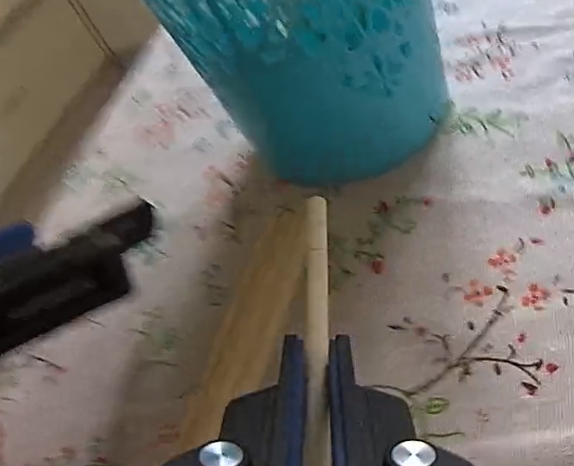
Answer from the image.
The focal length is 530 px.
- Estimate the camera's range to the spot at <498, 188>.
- 19.6 centimeters.
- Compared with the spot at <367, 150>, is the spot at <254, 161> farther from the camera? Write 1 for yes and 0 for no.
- 1
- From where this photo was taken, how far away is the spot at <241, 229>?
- 24.2 centimeters.
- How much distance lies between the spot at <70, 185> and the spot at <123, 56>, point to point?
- 140.0 centimeters.
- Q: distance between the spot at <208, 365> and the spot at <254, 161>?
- 11.7 centimeters.
